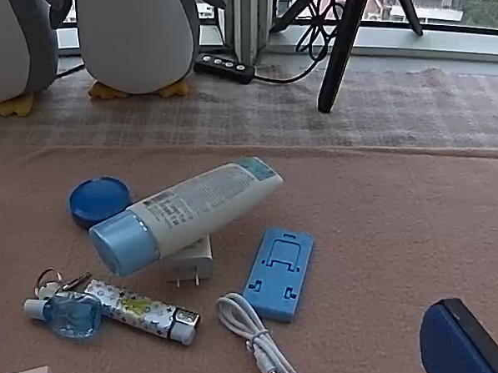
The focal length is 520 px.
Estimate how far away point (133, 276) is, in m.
0.361
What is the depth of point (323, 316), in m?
0.328
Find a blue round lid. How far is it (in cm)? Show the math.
Position in the image: (99, 198)
Endpoints: (70, 212), (126, 185)
Size in the image = √((126 − 70)² + (212 − 185)²) = 62 px
True size ≈ 5.1 cm
Distance = focal length × true size ÷ size in the image = 520 × 5.1 ÷ 62 = 42.8 cm
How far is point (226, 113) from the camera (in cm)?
51.4
